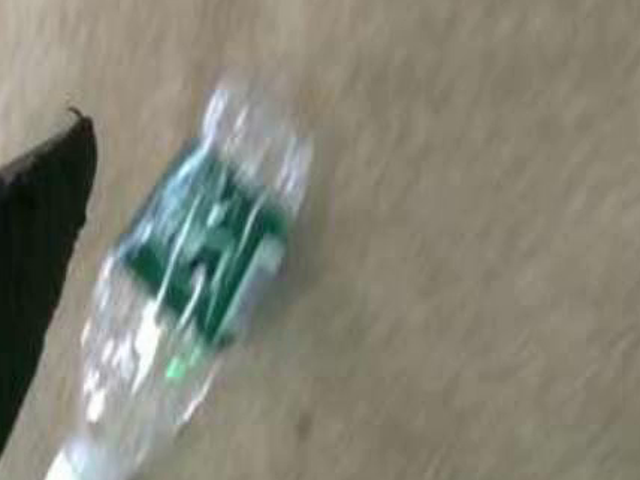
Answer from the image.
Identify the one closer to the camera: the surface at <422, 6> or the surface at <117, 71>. The surface at <422, 6>.
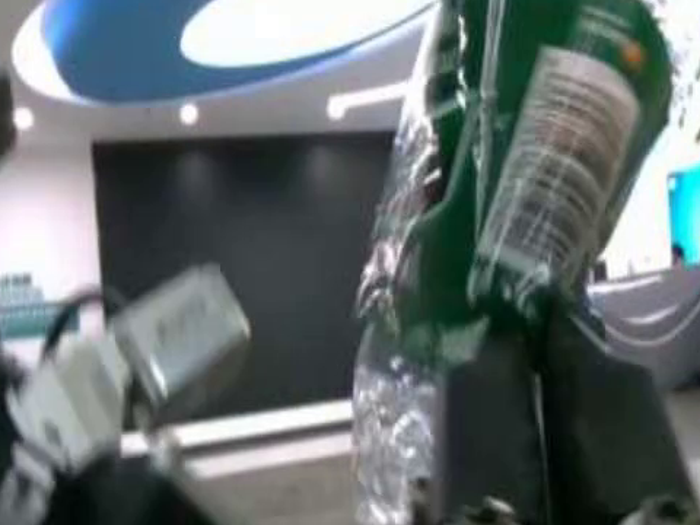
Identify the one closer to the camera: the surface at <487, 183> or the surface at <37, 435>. The surface at <487, 183>.
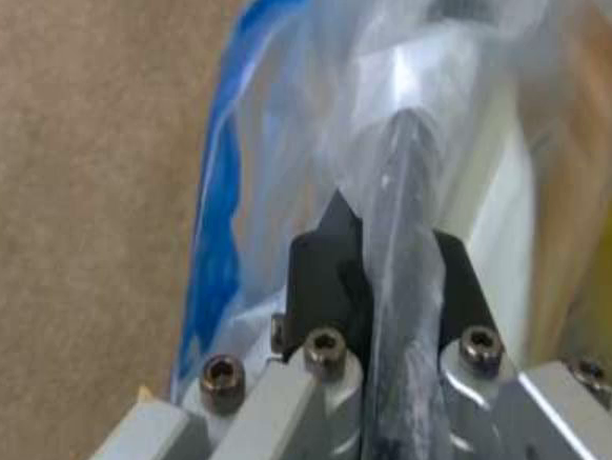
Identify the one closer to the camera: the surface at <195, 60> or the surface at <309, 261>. The surface at <309, 261>.
